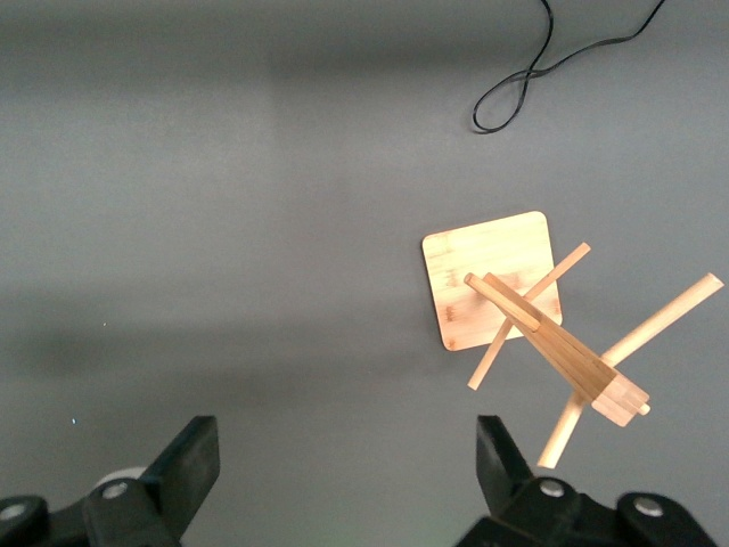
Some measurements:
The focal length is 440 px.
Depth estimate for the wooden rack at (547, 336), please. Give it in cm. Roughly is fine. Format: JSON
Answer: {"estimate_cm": 34}
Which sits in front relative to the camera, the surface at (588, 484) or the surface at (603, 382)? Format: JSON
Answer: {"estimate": "surface at (603, 382)"}
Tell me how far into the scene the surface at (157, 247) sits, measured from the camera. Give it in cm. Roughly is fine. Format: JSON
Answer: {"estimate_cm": 59}
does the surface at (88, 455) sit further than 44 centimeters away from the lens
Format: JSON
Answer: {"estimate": true}
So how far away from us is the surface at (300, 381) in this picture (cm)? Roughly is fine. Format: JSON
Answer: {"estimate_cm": 62}
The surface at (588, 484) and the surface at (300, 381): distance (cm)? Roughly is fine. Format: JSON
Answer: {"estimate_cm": 44}
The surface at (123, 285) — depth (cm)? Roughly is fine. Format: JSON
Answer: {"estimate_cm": 60}
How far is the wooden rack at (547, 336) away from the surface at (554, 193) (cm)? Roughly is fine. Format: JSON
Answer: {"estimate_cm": 29}
